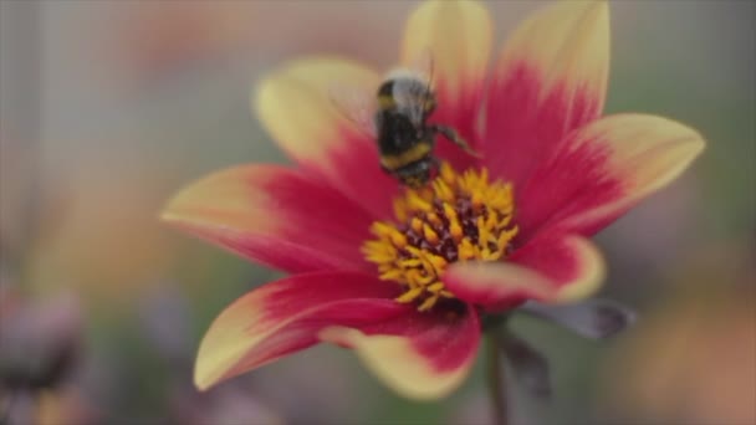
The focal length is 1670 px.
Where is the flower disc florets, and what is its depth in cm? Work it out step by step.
Pixel: (442, 233)
Endpoints: (381, 276), (510, 184)
Size in pixels = sqrt((510 - 381)^2 + (276 - 184)^2) = 158 px
Physical size ≈ 2.0 cm
Depth = focal length * physical size / size in pixels = 1670 * 2.0 / 158 = 21.1 cm
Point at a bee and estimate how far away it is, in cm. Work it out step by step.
Pixel: (405, 127)
Endpoints: (387, 75), (425, 184)
Size in pixels = sqrt((425 - 387)^2 + (184 - 75)^2) = 115 px
Physical size ≈ 1.5 cm
Depth = focal length * physical size / size in pixels = 1670 * 1.5 / 115 = 21.8 cm
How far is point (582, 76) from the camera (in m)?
0.208
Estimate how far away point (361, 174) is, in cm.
22.8
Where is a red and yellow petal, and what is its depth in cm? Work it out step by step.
Pixel: (274, 218)
Endpoints: (174, 198), (368, 235)
Size in pixels = sqrt((368 - 174)^2 + (235 - 198)^2) = 197 px
Physical size ≈ 2.6 cm
Depth = focal length * physical size / size in pixels = 1670 * 2.6 / 197 = 22.0 cm
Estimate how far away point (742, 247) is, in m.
0.253
